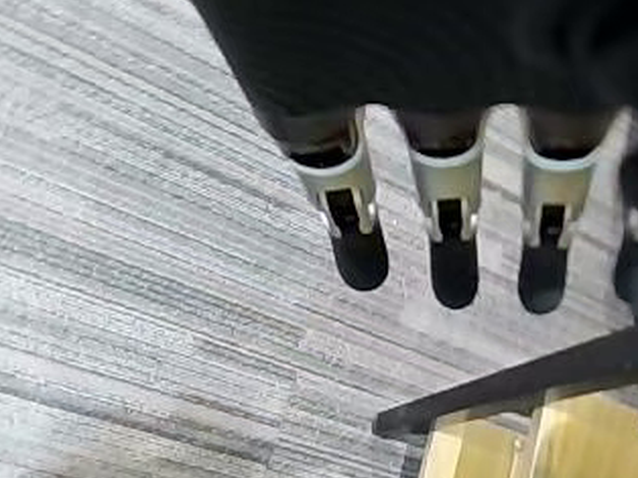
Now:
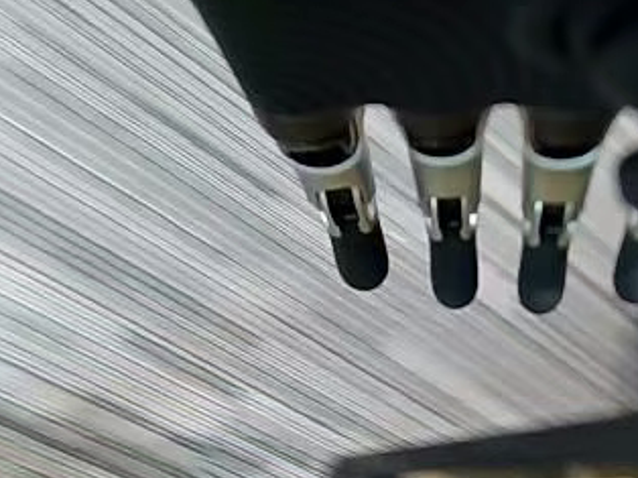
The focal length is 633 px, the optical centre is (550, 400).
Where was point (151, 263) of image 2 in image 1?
[207, 285]
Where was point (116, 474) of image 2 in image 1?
[219, 452]
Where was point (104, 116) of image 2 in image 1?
[145, 173]
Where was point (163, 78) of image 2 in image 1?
[182, 130]
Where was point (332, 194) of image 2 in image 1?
on the gripper
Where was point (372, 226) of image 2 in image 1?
on the gripper
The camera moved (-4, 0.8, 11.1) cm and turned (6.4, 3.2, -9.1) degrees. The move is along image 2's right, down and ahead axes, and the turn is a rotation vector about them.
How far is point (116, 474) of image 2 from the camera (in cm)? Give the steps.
Same point in image 1: (219, 452)
Lens distortion: small
Without the rotation = (219, 452) rotated by (-6.4, -3.2, 9.1) degrees = (159, 468)
Shift in x = 159 - 116 = 43 px
Pixels from centre = 159 - 550 = -391 px
Depth = (focal length × move right - pixels from centre × move ahead) / shift = (633 × (-4) - (-391) × 11.1) / 43 = (-2532 - (-4340.1)) / 43 = 1808.1 / 43 = 42.0 cm
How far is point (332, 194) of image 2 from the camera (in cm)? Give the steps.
Same point in image 1: it moves with the camera, so can't triangulate
Depth ≈ 14.8 cm
